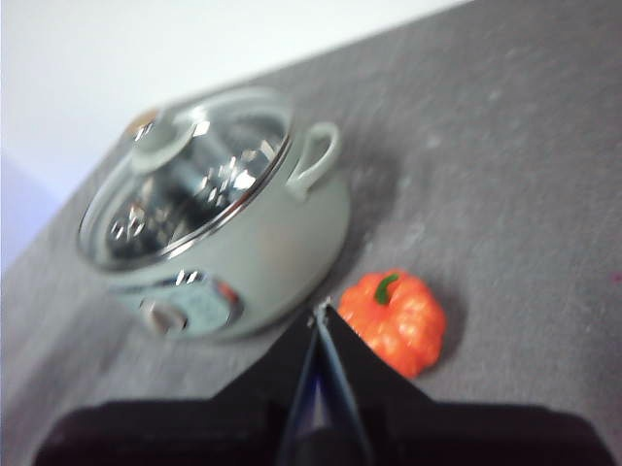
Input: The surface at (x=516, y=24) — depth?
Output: about 566 millimeters
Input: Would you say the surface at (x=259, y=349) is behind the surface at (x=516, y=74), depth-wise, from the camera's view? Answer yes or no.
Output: no
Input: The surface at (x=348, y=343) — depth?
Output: about 103 millimeters
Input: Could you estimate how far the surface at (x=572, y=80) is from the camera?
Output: about 451 millimeters
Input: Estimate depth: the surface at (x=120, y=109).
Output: about 1109 millimeters
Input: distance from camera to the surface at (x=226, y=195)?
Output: about 496 millimeters
